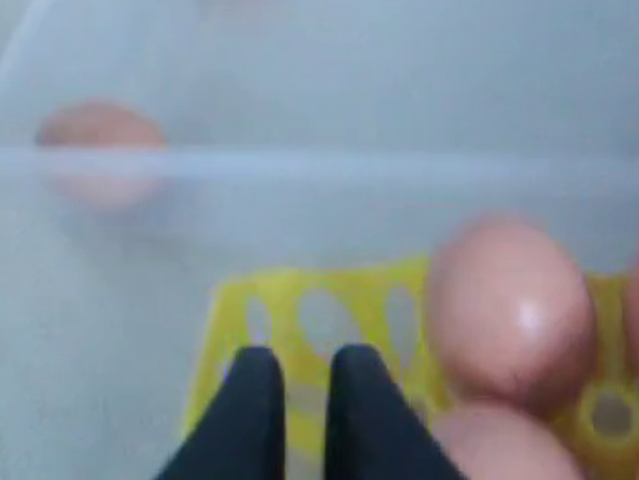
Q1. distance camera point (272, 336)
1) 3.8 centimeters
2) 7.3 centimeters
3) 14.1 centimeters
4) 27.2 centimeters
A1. 4

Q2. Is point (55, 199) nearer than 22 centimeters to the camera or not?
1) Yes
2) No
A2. 2

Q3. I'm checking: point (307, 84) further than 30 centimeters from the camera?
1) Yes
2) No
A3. 1

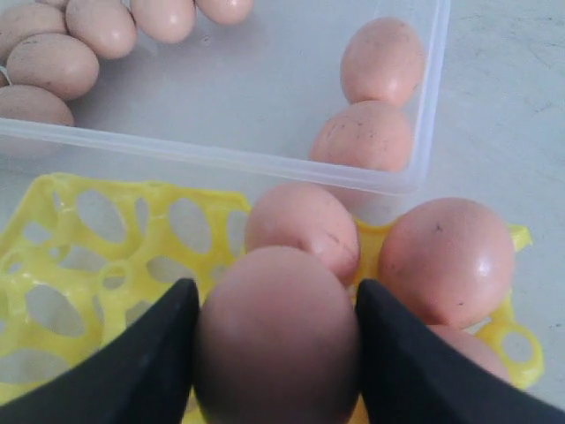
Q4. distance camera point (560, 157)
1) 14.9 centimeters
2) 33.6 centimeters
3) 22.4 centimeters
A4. 3

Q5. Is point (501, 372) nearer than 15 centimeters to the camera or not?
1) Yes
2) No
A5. 1

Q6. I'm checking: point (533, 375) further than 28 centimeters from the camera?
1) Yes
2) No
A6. 2

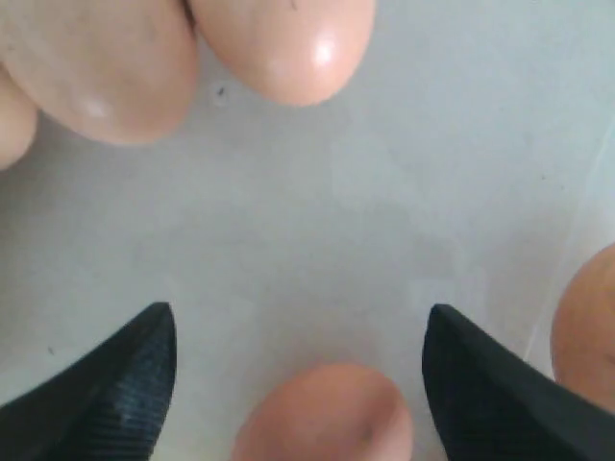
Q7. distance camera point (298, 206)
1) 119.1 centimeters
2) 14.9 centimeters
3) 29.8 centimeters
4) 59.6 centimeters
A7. 2

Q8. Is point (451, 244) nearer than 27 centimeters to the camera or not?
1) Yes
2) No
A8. 1

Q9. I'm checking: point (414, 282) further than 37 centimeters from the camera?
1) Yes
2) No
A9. 2

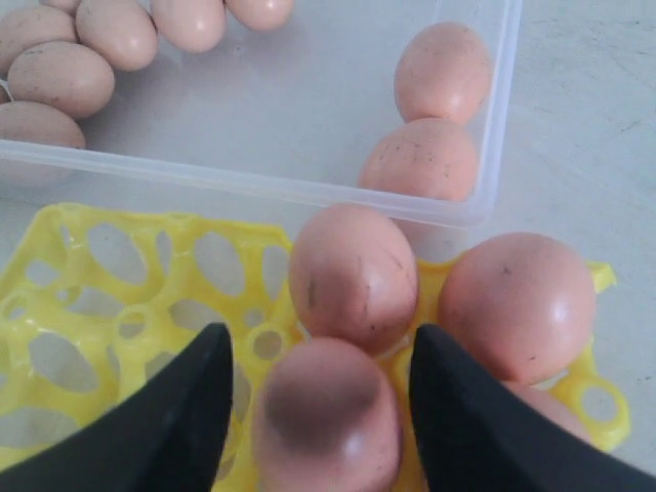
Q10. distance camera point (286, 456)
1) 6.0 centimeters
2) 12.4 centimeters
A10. 2

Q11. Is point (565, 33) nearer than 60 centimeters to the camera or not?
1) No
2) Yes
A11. 2

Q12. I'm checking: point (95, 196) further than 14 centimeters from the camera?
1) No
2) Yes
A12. 2

